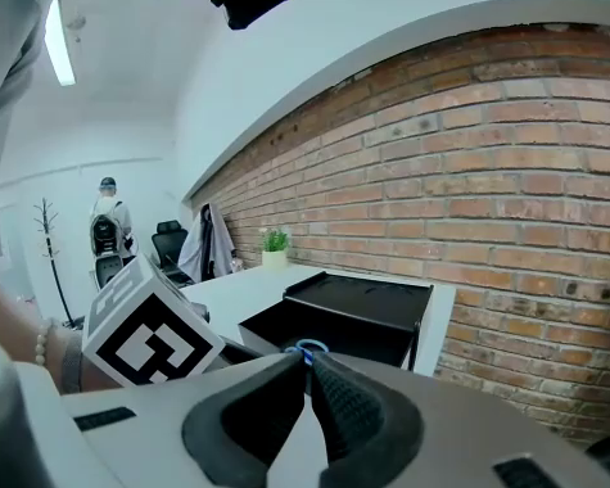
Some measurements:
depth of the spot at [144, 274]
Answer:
0.100 m.
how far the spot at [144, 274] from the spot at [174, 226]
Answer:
3.141 m.
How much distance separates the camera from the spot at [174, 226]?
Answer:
2.604 m.
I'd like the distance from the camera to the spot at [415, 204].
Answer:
0.519 m.
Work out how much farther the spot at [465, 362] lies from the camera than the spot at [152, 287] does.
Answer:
0.341 m.
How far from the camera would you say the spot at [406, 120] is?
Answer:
0.487 m.
